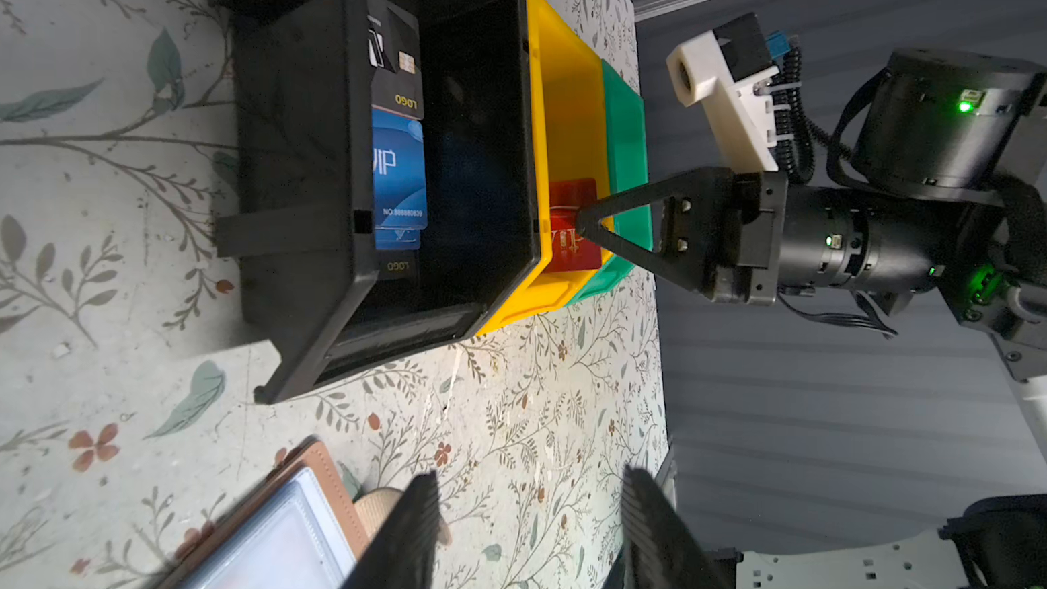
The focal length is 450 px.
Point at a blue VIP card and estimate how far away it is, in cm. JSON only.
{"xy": [395, 134], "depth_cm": 22.8}
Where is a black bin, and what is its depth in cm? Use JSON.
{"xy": [296, 294], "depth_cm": 15.2}
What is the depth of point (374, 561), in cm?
7.0
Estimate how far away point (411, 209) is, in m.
0.236
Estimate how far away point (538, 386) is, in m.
0.384
